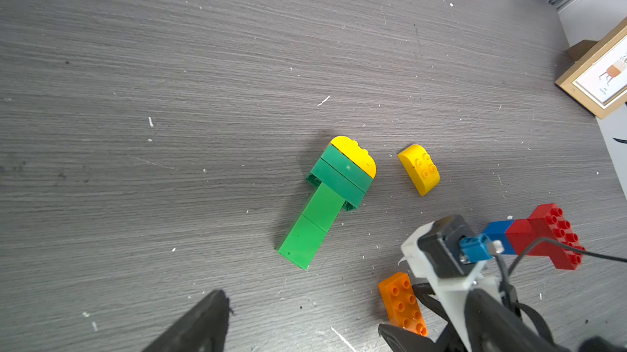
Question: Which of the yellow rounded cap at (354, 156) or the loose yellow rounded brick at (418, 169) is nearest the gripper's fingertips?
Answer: the yellow rounded cap

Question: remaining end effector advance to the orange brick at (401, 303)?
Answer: 0.112 m

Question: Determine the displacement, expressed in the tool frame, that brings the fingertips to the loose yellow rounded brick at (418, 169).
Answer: right: 0.099 m, down: 0.062 m, forward: 0.225 m

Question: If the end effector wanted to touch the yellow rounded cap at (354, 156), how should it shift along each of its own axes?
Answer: right: 0.014 m, down: 0.030 m, forward: 0.194 m

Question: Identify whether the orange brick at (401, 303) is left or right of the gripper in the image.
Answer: right

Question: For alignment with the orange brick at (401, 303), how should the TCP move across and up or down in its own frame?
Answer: right: 0.063 m, down: 0.155 m

